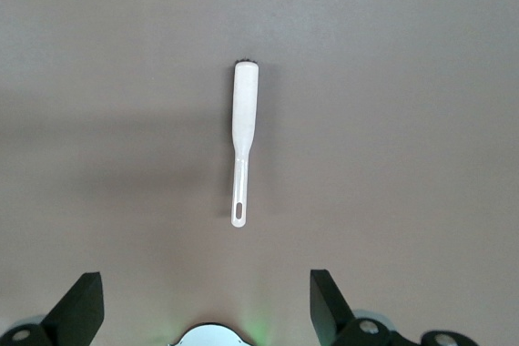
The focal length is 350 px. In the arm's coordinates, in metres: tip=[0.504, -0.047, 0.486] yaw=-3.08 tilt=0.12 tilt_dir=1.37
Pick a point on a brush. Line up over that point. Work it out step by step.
Brush: at (244, 134)
Spot straight below the gripper: (229, 120)
Gap right in the picture ≈ 0.026 m
Gap up in the picture ≈ -0.018 m
Picture right, in the arm's axes = (cos(yaw), sin(yaw)) = (cos(-3.08), sin(-3.08)) = (-0.998, -0.062)
Picture up, in the arm's axes = (-sin(yaw), cos(yaw)) = (0.062, -0.998)
Move = gap right * picture right + gap up * picture up = 0.026 * (-0.998, -0.062) + (-0.018) * (0.062, -0.998) = (-0.027, 0.016) m
Target = tip + move = (0.504, -0.047) + (-0.027, 0.016) = (0.477, -0.031) m
Distance to move = sqrt((-0.027)^2 + 0.016^2) = 0.031 m
Lined up before the move (within 0.02 m)? 0.031 >= 0.02, so no
